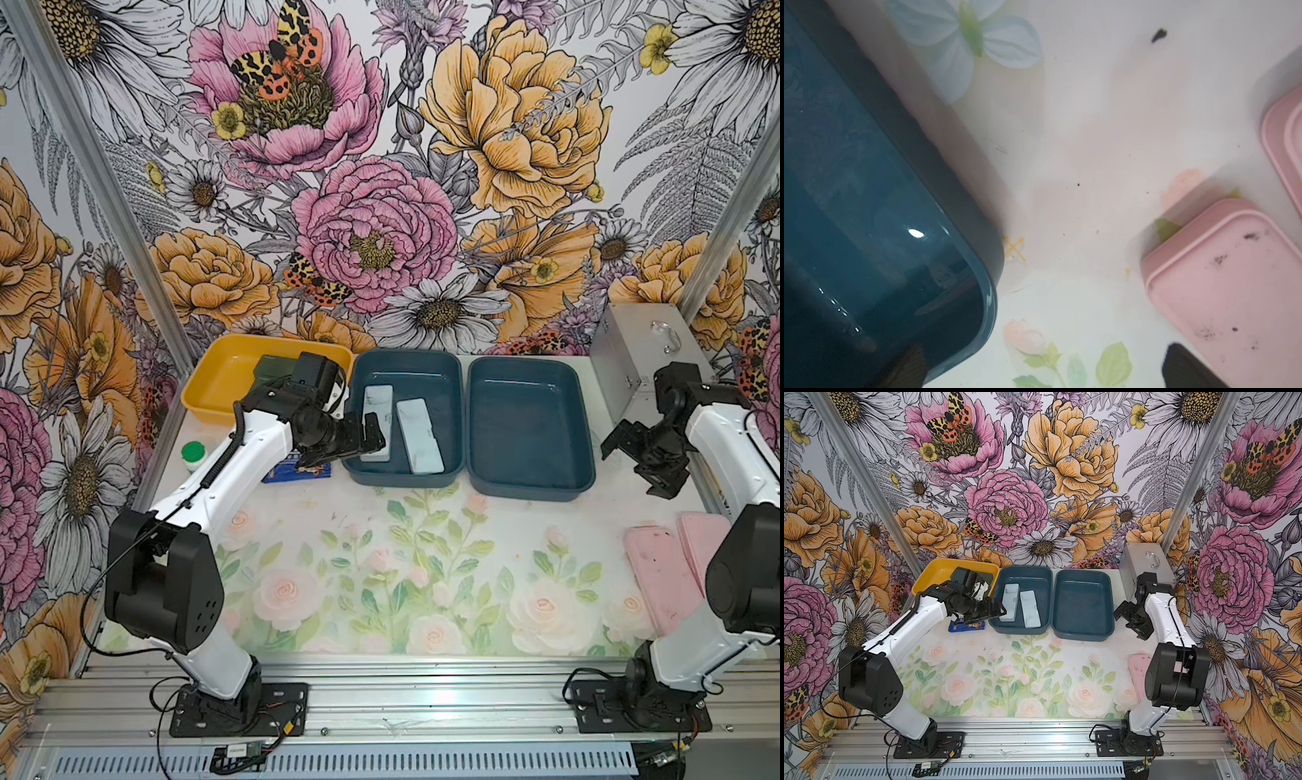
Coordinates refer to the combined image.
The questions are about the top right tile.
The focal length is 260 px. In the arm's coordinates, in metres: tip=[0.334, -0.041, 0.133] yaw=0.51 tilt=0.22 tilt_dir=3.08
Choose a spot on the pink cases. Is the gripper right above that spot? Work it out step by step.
Pink cases: pixel (1264, 311)
Where the gripper would land: (1072, 213)
Error right in the picture ≈ 0.131 m
Error up in the picture ≈ -0.043 m
Picture right, in the arm's axes = (cos(yaw), sin(yaw)) = (cos(0.51), sin(0.51)) = (0.873, 0.488)
Picture up, in the arm's axes = (-sin(yaw), cos(yaw)) = (-0.488, 0.873)
Move = error right · picture right + error up · picture up = 0.131 · (0.873, 0.488) + (-0.043) · (-0.488, 0.873) = (0.135, 0.026) m
Goal = tip + move = (0.334, -0.041) + (0.135, 0.026) = (0.469, -0.015) m
Length of the move = √(0.135² + 0.026²) = 0.137 m
Lined up (within 0.02 m)? 0.137 ≥ 0.02, so no
